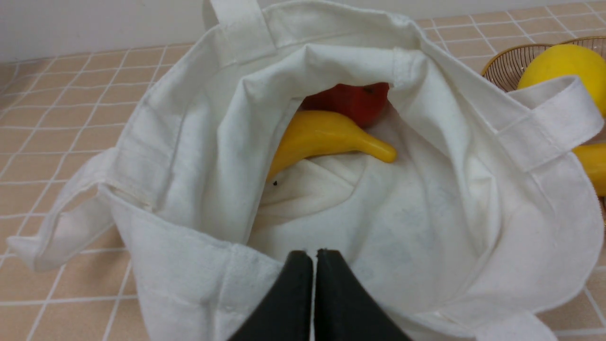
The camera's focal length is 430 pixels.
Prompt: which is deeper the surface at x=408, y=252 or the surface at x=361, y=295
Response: The surface at x=408, y=252 sits farther back.

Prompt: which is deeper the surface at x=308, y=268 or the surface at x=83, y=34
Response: The surface at x=83, y=34 sits farther back.

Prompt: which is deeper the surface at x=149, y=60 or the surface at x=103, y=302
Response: The surface at x=149, y=60 sits farther back.

